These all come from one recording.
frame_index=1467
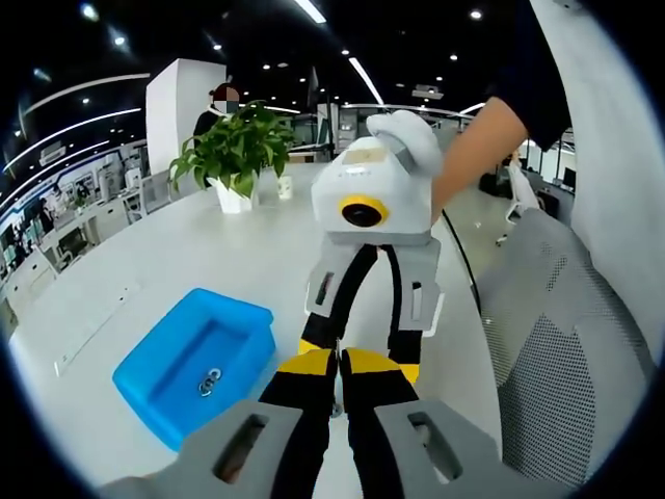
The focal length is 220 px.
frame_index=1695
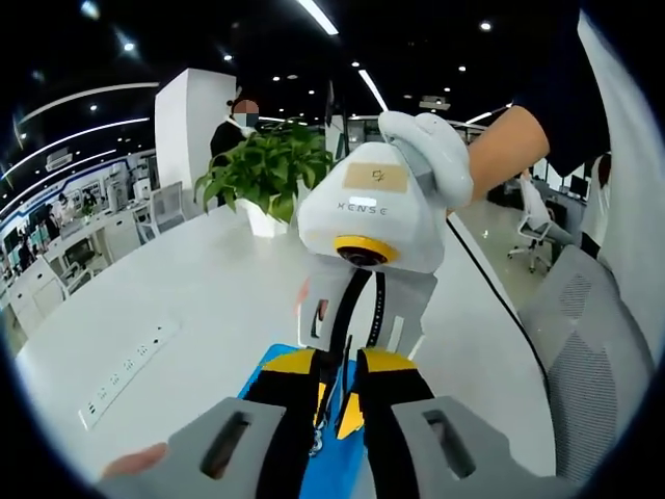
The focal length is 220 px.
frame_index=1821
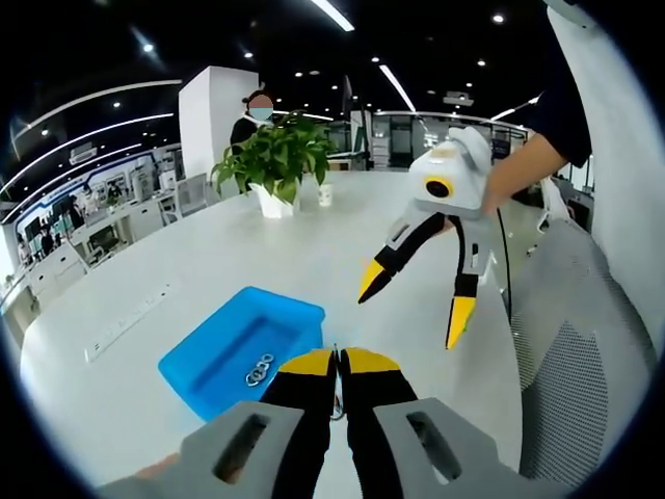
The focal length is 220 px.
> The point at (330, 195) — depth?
Approximately 0.785 meters.
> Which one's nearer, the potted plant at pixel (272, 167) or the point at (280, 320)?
The point at (280, 320).
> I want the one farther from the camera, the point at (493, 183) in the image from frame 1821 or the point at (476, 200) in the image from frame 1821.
The point at (493, 183) in the image from frame 1821.
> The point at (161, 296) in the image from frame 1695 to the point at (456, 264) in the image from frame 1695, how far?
Approximately 0.673 meters.
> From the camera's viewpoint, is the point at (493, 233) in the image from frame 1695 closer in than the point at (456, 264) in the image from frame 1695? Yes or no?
No.
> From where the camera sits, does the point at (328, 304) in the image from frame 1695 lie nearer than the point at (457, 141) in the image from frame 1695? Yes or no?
No.
